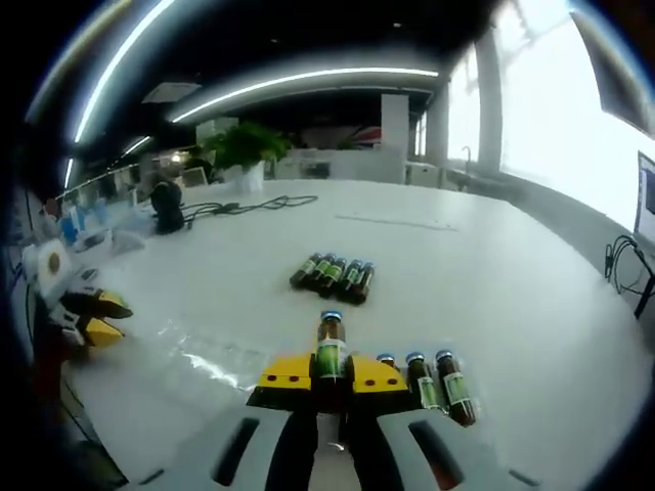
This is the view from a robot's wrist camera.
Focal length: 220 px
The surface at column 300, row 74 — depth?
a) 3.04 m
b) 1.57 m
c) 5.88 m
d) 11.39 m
a) 3.04 m
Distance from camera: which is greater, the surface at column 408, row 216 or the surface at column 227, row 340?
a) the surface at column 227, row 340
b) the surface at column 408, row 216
b) the surface at column 408, row 216
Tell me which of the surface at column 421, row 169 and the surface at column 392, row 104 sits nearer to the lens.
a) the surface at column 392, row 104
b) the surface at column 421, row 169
b) the surface at column 421, row 169
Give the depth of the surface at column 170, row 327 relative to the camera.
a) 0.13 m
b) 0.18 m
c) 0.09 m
b) 0.18 m
